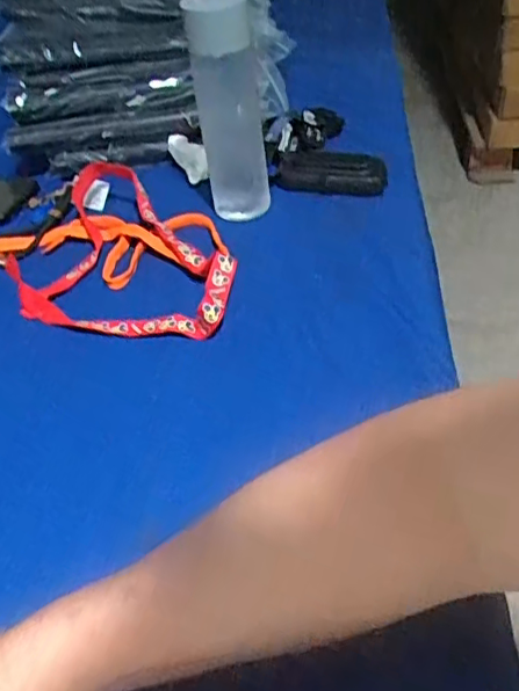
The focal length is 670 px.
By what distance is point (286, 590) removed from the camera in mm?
303

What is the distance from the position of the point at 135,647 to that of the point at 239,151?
1.517 feet

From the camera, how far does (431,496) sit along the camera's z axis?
0.280m

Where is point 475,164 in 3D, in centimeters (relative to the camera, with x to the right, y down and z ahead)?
(72.7, -61.1, 225.8)

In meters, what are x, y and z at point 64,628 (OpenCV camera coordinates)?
(-0.087, 0.126, 0.301)

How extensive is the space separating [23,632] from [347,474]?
6.35 inches

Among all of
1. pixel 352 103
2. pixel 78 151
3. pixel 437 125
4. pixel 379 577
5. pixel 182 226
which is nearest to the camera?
pixel 379 577

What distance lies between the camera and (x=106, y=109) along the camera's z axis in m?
0.755

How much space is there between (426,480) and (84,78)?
0.635 m

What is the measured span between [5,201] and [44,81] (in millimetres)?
138

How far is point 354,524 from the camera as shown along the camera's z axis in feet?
0.955

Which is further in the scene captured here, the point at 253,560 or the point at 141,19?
the point at 141,19

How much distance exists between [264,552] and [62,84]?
62.0 centimetres

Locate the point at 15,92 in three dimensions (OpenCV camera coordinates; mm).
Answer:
(-262, -273, 729)

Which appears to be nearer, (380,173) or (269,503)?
(269,503)

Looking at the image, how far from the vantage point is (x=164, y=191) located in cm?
74.0

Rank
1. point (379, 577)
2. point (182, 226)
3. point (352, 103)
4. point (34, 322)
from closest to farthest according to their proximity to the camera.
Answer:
point (379, 577)
point (34, 322)
point (182, 226)
point (352, 103)

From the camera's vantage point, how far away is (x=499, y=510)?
27.8 centimetres

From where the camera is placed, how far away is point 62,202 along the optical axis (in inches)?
28.31

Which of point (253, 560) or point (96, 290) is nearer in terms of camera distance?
point (253, 560)

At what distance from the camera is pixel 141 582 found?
30.4cm

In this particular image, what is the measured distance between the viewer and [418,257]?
623 mm

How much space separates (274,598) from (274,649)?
0.101 feet
